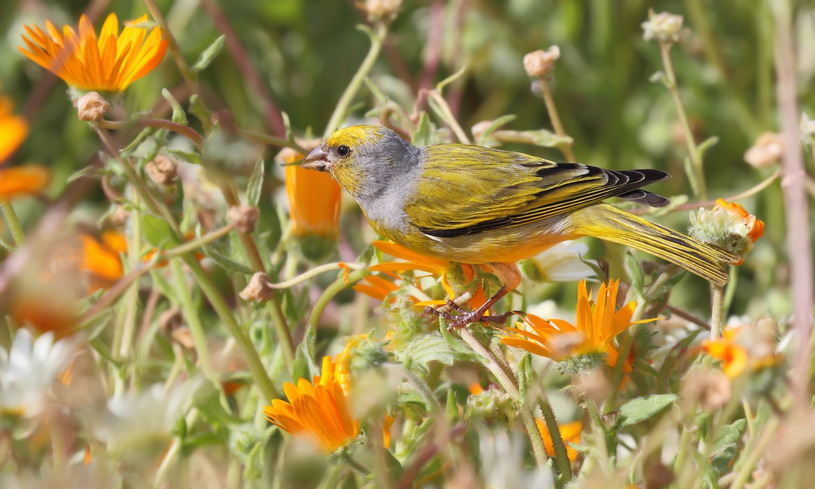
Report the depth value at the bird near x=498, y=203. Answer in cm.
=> approx. 38.1 centimeters
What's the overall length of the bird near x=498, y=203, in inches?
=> approx. 4.9 inches
